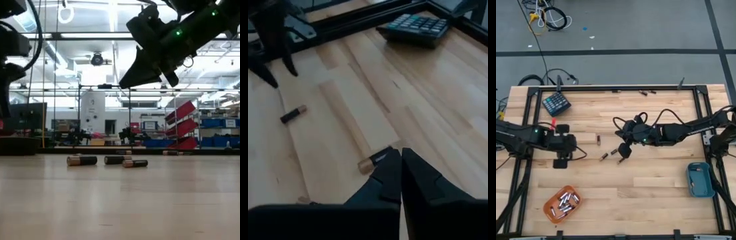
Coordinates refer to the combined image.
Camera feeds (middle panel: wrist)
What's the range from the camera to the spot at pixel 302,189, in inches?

Around 10.4 in.

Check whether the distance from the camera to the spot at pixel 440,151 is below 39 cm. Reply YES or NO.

YES.

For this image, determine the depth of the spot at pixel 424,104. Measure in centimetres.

Around 33.1 cm.

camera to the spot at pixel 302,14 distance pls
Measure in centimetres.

Around 54.9 cm.

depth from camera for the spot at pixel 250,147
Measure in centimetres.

Around 31.7 cm.

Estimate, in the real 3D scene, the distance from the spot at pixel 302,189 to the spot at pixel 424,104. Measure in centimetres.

Around 20.8 cm.

